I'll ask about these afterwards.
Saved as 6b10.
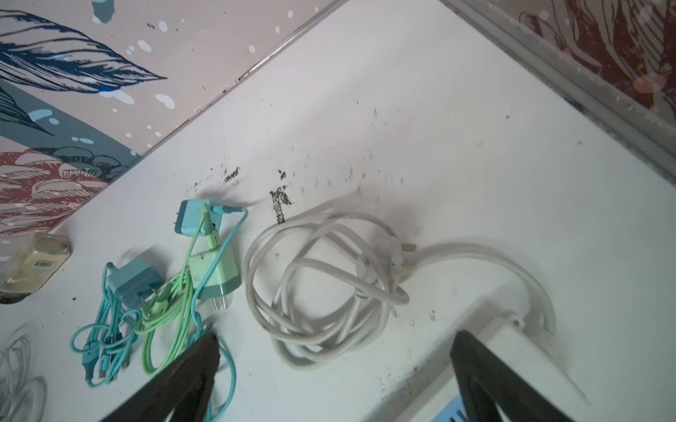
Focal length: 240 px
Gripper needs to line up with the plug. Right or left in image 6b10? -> left
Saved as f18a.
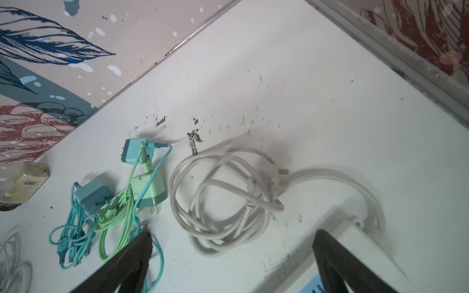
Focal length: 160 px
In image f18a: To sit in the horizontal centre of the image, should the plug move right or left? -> right
